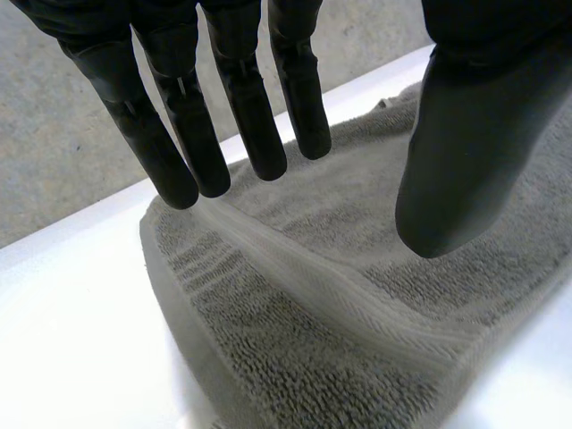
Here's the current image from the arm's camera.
What depth does the camera see the point at <45, 273> at? Reply in plain English. 47.4 cm.
Depth reading at the point at <410, 22>? Reply in plain English. Roughly 88.1 cm.
How far from the camera would you say the point at <359, 105> is? Reply in plain English. Depth: 64.1 cm.
Is the separation between the point at <364, 98> and the camera under 140 cm? yes
What's the camera's distance to the point at <14, 114>? Reply in plain English. About 56.6 cm from the camera.
When you look at this picture and think about how far things are from the camera, which would you say is nearer, the point at <14, 267> or the point at <104, 383>? Reply in plain English. The point at <104, 383> sits closer.
